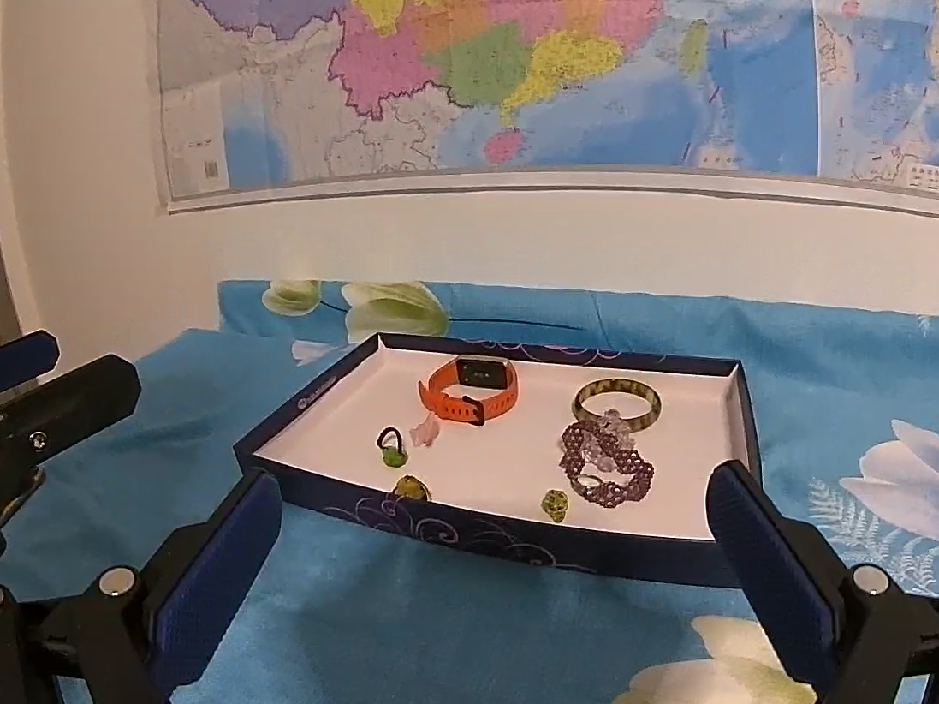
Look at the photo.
Given a maximum jaw aperture of 9 centimeters, is the orange watch too wide to be grasped between the jaws?
[1] No
[2] Yes
[1] No
To reach where the blue floral cloth seen at 390,689 sits, must the box seen at 485,476 move closer to the camera or farther from the camera?
[1] farther
[2] closer
[2] closer
The blue floral cloth seen at 390,689 stays put while the orange watch is moved to it. Is that move closer to the camera or farther from the camera?
[1] closer
[2] farther
[1] closer
Up or down in the image: which way must the orange watch move to reach the blue floral cloth seen at 390,689?
[1] down
[2] up
[1] down
Relative to the photo, should the blue floral cloth seen at 390,689 be pushed down or up so it arrives at the box seen at 485,476?
[1] down
[2] up
[2] up
